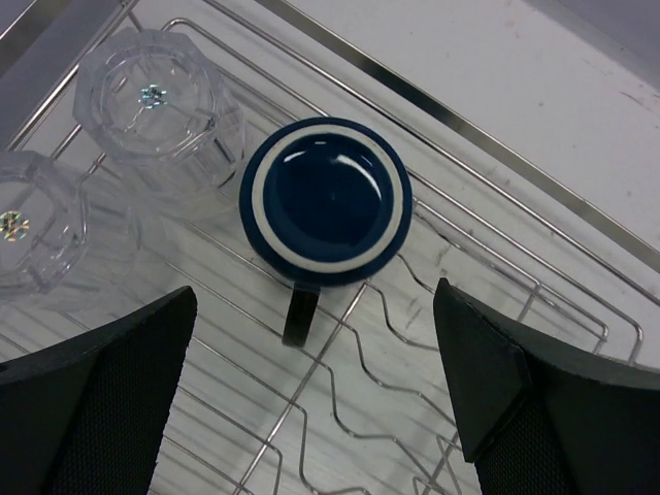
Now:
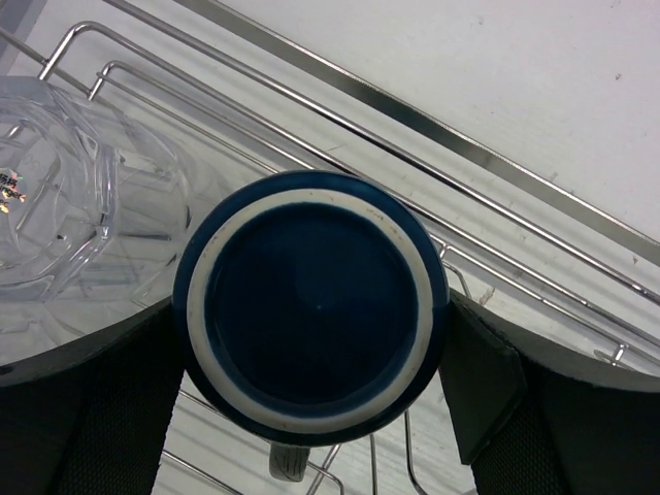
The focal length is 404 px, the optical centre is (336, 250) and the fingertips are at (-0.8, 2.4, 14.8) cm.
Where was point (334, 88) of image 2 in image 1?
[355, 68]
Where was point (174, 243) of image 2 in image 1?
[236, 164]
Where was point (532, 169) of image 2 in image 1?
[491, 134]
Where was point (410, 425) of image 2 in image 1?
[382, 344]
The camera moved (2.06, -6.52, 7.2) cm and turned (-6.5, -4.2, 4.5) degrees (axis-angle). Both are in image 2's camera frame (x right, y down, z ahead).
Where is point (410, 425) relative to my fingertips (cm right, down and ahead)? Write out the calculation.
Same point in image 1: (382, 344)
Lens distortion: small
Without the rotation = (382, 344) rotated by (6.5, 4.2, -4.5) degrees = (417, 293)
Parallax in y = 293 - 425 = -132 px
Pixels from centre = 293 - 250 = 43 px
Depth = (focal length * move down - pixels from centre * move ahead) / parallax = (404 * (-6.52) - 43 * 7.2) / (-132) = (-2634.08 - 309.6) / (-132) = -2943.68 / (-132) = 22.3 cm
Right of the camera = (x - centre x) * depth / focal length = (410 - 336) * 22.3 / 404 = 4.1 cm
Down from the camera = (y - centre y) * depth / focal length = (425 - 250) * 22.3 / 404 = 9.7 cm
From the fingertips = (right, down, depth) - fingertips = (4.1, 9.7, 22.3) - (-0.8, 2.4, 14.8) = (4.9, 7.3, 7.5) cm
Between the fingers? no
